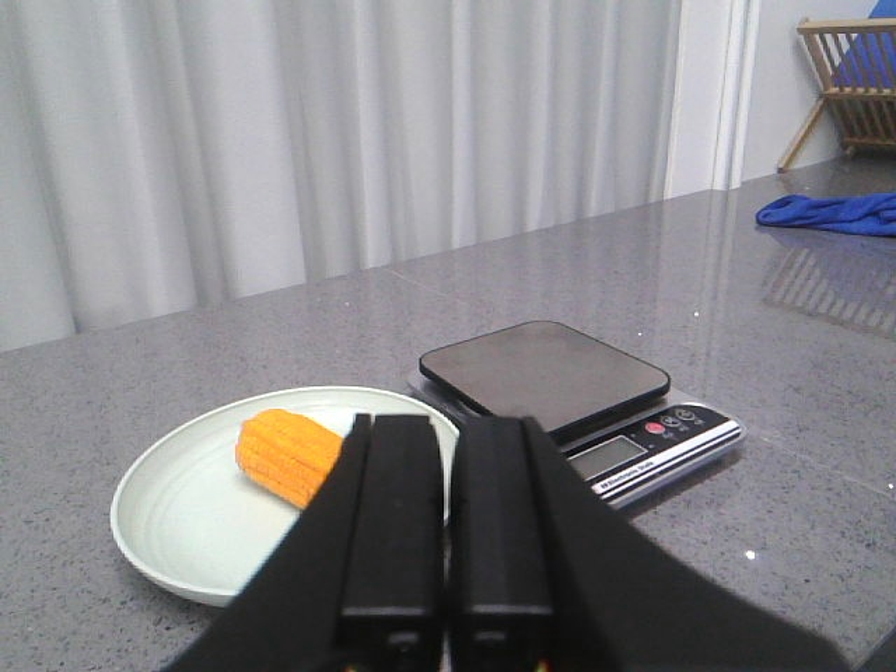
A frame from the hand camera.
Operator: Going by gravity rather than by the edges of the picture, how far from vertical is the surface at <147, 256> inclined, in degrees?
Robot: 3 degrees
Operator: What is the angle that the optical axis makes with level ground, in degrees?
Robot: 23 degrees
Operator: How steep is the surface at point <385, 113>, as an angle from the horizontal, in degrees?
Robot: 87 degrees
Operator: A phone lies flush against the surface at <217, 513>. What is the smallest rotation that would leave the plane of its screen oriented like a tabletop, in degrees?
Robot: 3 degrees
